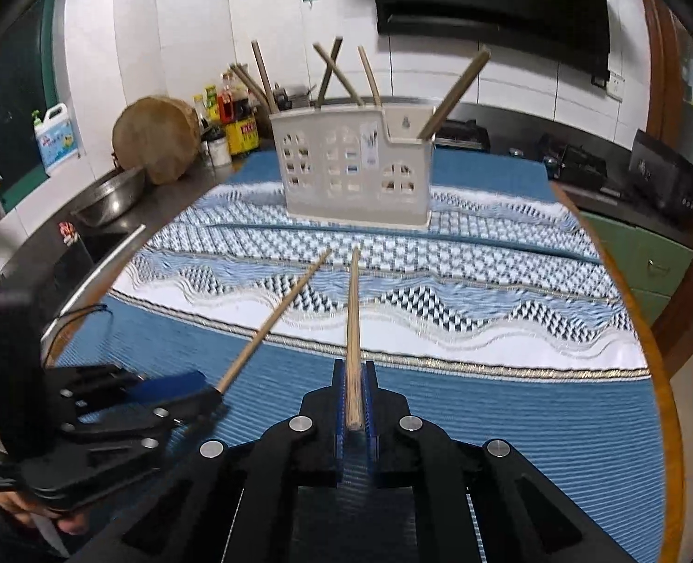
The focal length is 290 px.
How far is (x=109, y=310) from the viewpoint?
0.940 feet

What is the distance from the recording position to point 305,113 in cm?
27.9

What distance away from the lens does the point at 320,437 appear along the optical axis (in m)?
0.076

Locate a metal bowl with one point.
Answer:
[110, 197]

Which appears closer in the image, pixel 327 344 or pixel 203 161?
pixel 327 344

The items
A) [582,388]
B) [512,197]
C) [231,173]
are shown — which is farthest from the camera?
[231,173]

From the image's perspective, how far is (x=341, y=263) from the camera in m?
0.302

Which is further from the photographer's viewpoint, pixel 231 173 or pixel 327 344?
pixel 231 173

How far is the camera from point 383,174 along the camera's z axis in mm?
301

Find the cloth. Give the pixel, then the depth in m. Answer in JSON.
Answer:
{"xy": [537, 423], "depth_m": 0.152}

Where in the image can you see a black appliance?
[667,177]

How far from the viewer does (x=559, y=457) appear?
0.127m

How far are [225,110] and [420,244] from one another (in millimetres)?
774

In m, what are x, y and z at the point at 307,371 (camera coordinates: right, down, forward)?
(-0.030, 0.068, 0.209)

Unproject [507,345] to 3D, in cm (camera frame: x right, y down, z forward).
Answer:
(13.3, 5.1, 20.5)

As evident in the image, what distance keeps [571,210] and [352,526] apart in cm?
50.9

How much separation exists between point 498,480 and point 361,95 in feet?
3.924

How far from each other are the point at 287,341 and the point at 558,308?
0.261 metres

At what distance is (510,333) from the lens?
21.3cm

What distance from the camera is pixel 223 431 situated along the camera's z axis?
0.568 ft

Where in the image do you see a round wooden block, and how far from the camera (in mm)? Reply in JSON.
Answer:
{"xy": [156, 139], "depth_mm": 637}
